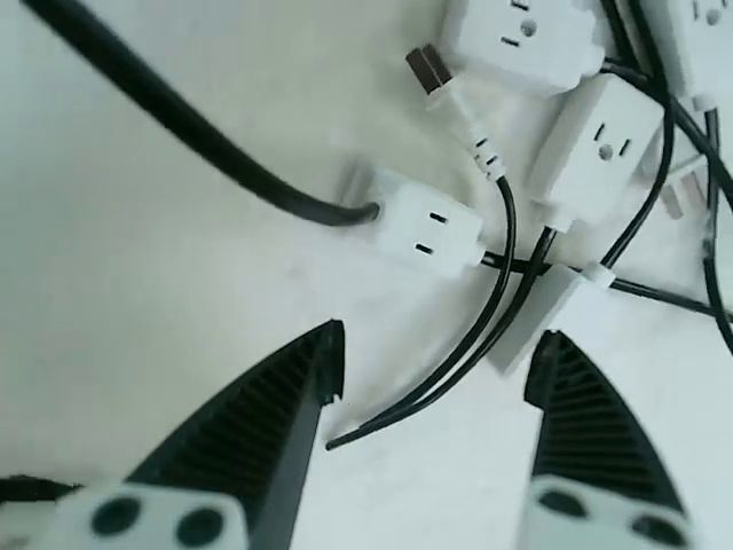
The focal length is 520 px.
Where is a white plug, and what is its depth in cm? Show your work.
Location: (607, 125)
Edges: (549, 133), (630, 177)
Size in pixels = √((630 - 549)² + (177 - 133)²) = 92 px
Actual size ≈ 3.4 cm
Depth = focal length × actual size / size in pixels = 520 × 3.4 / 92 = 19.2 cm
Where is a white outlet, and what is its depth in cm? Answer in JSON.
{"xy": [693, 29], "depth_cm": 18.6}
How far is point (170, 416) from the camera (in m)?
0.197
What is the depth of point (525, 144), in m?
0.203
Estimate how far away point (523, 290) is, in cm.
20.3
